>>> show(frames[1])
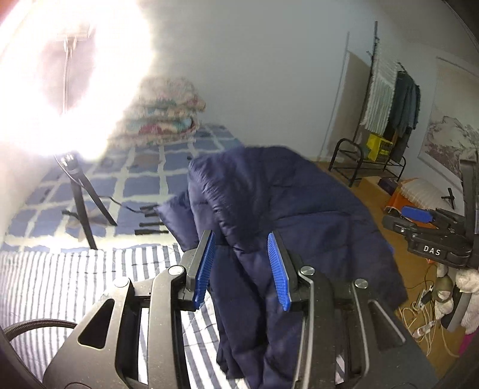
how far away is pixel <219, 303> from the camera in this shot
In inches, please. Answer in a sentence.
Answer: The z-distance from the camera to pixel <219, 303> is 6 inches.
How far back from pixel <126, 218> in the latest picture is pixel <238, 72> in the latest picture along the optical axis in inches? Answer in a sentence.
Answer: The range offset of pixel <238, 72> in the latest picture beyond pixel <126, 218> in the latest picture is 27 inches.
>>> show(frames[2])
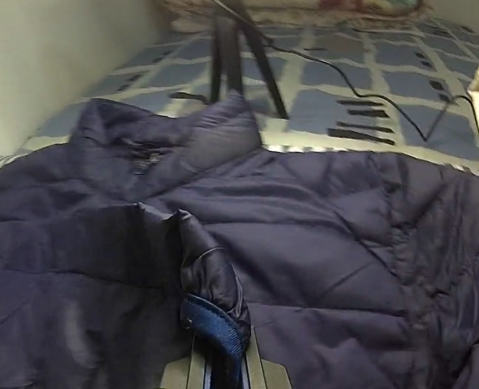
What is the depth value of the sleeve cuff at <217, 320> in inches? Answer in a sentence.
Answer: The sleeve cuff at <217, 320> has a depth from the camera of 3 inches.
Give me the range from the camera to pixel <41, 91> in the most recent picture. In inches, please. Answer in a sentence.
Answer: The picture puts pixel <41, 91> in the most recent picture at a depth of 23 inches.
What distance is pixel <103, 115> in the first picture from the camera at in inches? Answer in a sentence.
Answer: From the lens, pixel <103, 115> in the first picture is about 24 inches away.
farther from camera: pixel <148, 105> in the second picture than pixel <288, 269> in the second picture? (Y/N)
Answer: Y.
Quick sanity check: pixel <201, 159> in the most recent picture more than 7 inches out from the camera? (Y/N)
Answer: Y.
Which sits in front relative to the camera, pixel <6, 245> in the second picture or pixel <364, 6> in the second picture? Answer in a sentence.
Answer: Checking pixel <6, 245> in the second picture against pixel <364, 6> in the second picture, the one with less depth is pixel <6, 245> in the second picture.
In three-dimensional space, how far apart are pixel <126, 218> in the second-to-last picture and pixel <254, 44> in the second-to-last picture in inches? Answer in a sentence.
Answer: The estimated distance from pixel <254, 44> in the second-to-last picture to pixel <126, 218> in the second-to-last picture is 51 inches.
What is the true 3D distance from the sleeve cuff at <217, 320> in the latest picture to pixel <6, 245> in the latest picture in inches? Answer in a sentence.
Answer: A string stretched from the sleeve cuff at <217, 320> in the latest picture to pixel <6, 245> in the latest picture would measure 10 inches.
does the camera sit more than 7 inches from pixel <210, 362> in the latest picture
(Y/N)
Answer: N.
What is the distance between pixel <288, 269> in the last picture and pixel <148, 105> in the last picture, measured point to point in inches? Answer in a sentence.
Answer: distance from pixel <288, 269> in the last picture to pixel <148, 105> in the last picture is roughly 14 inches
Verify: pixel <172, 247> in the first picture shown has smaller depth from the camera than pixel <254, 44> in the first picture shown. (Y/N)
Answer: Y.
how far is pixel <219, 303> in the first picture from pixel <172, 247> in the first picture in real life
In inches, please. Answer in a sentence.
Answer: Measured in 3D, the distance from pixel <172, 247> in the first picture to pixel <219, 303> in the first picture is 9 inches.
